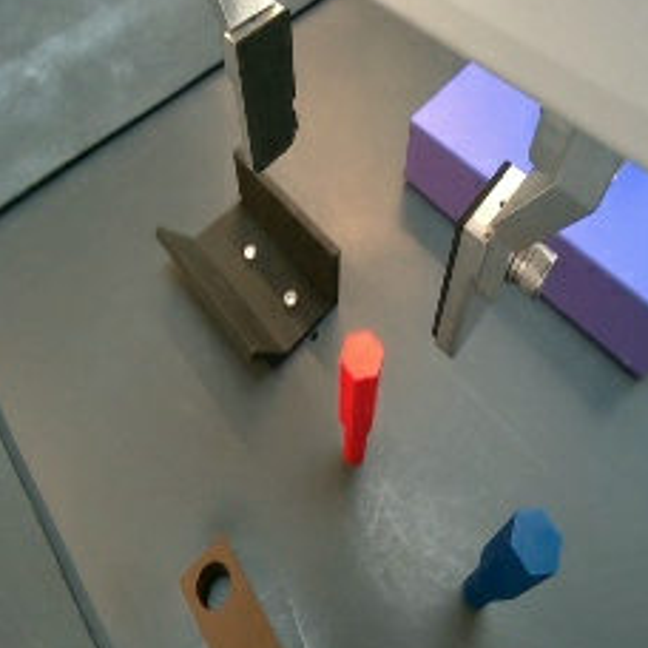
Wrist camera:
**How far does the camera sit from the fixture at (262, 277), in m? Round it.**
0.37 meters

**Based on this photo, what's the distance between the red peg at (359, 402) and the fixture at (262, 277), in m? Round it.**
0.16 meters

**Which one is more in the foreground, the red peg at (359, 402) or the surface at (257, 348)?**
the red peg at (359, 402)

